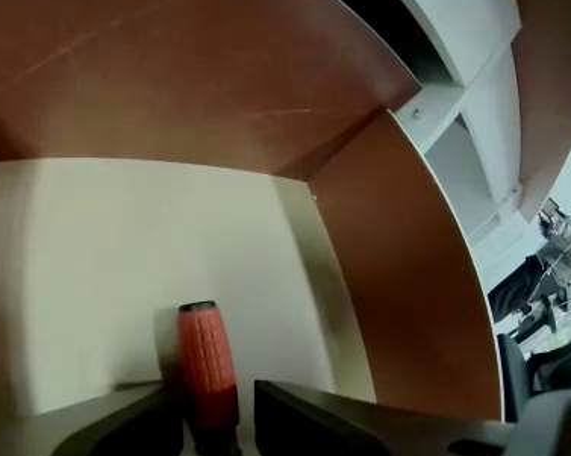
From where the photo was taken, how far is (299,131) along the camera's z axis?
16.8 centimetres

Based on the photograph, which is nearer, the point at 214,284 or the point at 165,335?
the point at 165,335

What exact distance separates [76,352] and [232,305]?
0.289 feet

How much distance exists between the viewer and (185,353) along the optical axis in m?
0.084

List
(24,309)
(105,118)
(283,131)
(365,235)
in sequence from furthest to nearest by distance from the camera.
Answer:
1. (365,235)
2. (283,131)
3. (105,118)
4. (24,309)

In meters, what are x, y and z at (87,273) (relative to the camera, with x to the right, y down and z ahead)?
(-0.097, 0.019, 0.084)

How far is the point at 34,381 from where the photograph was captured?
0.046 metres

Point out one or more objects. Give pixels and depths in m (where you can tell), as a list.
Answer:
- screwdriver [205, 361]: 0.085 m
- drawer [402, 281]

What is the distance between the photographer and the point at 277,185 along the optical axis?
0.658 ft

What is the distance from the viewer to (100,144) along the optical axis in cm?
10.6

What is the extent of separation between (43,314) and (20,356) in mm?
24

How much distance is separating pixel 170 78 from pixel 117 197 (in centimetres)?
7.3

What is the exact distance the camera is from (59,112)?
76 millimetres

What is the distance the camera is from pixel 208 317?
0.303 ft

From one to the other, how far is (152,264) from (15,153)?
0.110 meters

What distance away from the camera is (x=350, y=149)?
0.197 m

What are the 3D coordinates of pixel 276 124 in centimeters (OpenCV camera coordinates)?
(-0.4, -6.9, 15.5)

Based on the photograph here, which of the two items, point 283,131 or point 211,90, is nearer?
point 211,90
